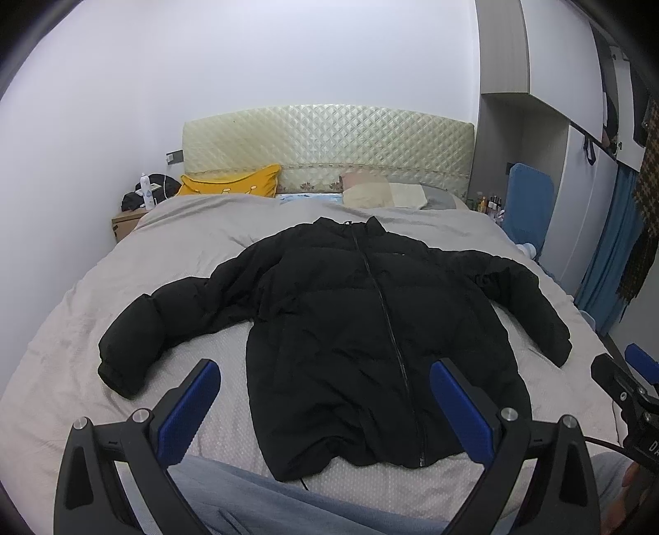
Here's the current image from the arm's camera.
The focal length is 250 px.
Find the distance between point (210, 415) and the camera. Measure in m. It's roughly 0.338 metres from the lens.
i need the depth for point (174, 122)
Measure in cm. Its depth is about 118.9 centimetres.
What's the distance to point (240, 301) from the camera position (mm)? 534 millimetres or so.
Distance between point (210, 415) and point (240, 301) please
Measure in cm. They're about 26.2 centimetres apart.
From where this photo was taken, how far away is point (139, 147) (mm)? 1261 millimetres.
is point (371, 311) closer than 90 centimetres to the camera yes
